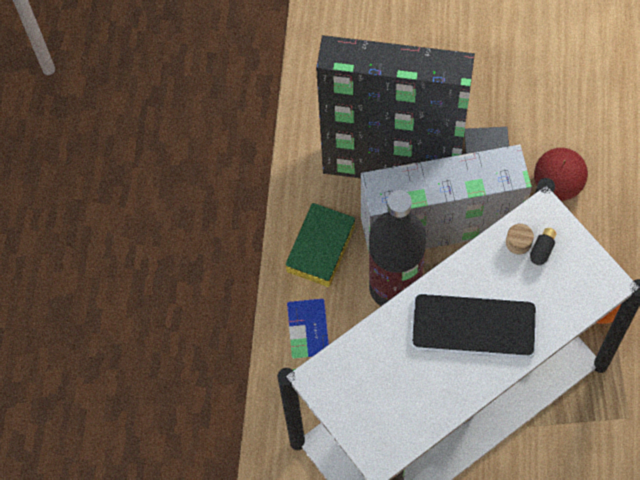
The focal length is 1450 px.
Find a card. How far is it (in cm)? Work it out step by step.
Location: (307, 327)
Endpoints: (289, 330), (326, 326)
Span in pixels = sqrt((326 - 289)^2 + (330 - 326)^2) = 37 px
Physical span ≈ 5.3 cm
Distance from the camera = focal length * physical span / span in pixels = 1450 * 5.3 / 37 = 207.7 cm
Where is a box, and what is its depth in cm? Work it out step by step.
Location: (389, 104)
Endpoints: (318, 103), (465, 121)
Span in pixels = sqrt((465 - 318)^2 + (121 - 103)^2) = 148 px
Physical span ≈ 19.9 cm
Distance from the camera = focal length * physical span / span in pixels = 1450 * 19.9 / 148 = 195.0 cm
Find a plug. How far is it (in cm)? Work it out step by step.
Location: (543, 247)
Endpoints: (535, 264), (552, 228)
Span in pixels = sqrt((552 - 535)^2 + (264 - 228)^2) = 40 px
Physical span ≈ 5.1 cm
Distance from the camera = focal length * physical span / span in pixels = 1450 * 5.1 / 40 = 184.9 cm
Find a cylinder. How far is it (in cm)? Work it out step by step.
Location: (519, 239)
Endpoints: (515, 253), (523, 224)
Span in pixels = sqrt((523 - 515)^2 + (253 - 224)^2) = 30 px
Physical span ≈ 3.7 cm
Distance from the camera = focal length * physical span / span in pixels = 1450 * 3.7 / 30 = 178.8 cm
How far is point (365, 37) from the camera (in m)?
2.26
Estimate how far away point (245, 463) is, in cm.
200.6
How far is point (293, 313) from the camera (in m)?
2.09
